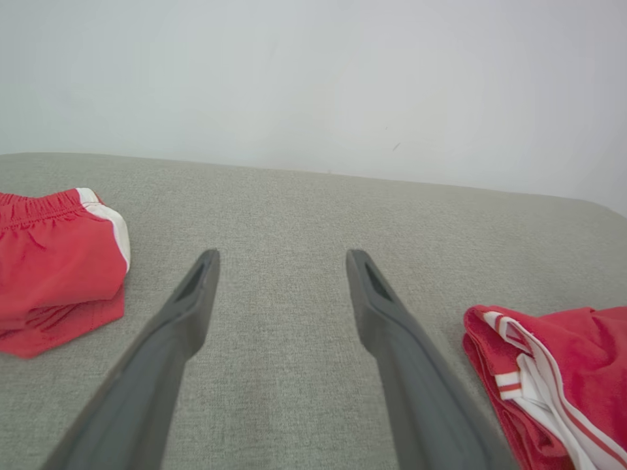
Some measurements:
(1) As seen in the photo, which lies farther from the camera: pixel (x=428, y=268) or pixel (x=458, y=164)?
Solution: Pixel (x=458, y=164) is further.
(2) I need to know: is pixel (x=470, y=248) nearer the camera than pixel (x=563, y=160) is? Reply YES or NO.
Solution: YES
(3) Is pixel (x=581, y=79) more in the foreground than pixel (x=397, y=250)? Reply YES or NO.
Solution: NO
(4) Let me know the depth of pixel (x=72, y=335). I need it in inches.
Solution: Somewhere near 6.8 inches.
